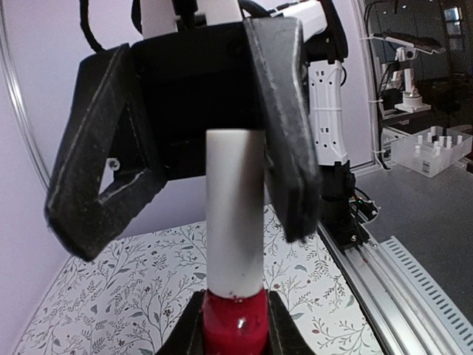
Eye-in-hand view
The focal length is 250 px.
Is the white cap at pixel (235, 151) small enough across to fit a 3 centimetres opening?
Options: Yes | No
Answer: Yes
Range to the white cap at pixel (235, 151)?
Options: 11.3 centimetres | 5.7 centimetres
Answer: 5.7 centimetres
